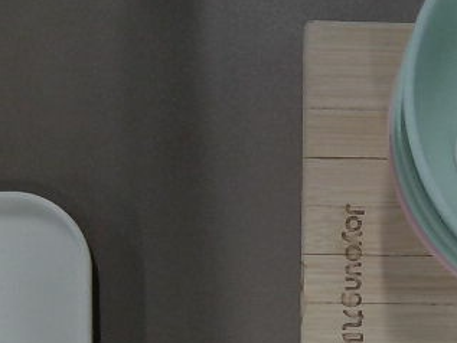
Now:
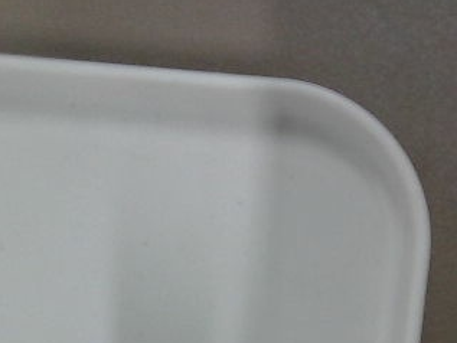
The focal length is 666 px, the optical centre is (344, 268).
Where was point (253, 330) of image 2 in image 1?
[17, 313]
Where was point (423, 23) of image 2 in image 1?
[83, 156]
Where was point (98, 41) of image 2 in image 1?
out of view
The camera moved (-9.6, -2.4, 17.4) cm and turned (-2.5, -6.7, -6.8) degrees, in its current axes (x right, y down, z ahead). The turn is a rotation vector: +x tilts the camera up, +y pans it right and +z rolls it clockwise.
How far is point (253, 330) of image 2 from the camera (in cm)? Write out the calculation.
Match in image 1: (17, 313)
Lens distortion: small
Without the rotation = (17, 313) rotated by (2.5, 6.7, 6.8) degrees = (108, 250)
Parallax in x = 108 - 253 = -145 px
Pixels from centre = 108 - 344 = -236 px
Depth = (focal length * move right - pixels from centre * move ahead) / parallax = (666 * (-9.6) - (-236) * 17.4) / (-145) = (-6393.6 - (-4106.4)) / (-145) = -2287.2 / (-145) = 15.8 cm
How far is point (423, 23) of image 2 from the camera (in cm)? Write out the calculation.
Match in image 1: (83, 156)
Lens distortion: small
Without the rotation = (83, 156) rotated by (2.5, 6.7, 6.8) degrees = (183, 106)
Parallax in x = 183 - 423 = -240 px
Pixels from centre = 183 - 344 = -161 px
Depth = (focal length * move right - pixels from centre * move ahead) / parallax = (666 * (-9.6) - (-161) * 17.4) / (-240) = (-6393.6 - (-2801.4)) / (-240) = -3592.2 / (-240) = 15.0 cm
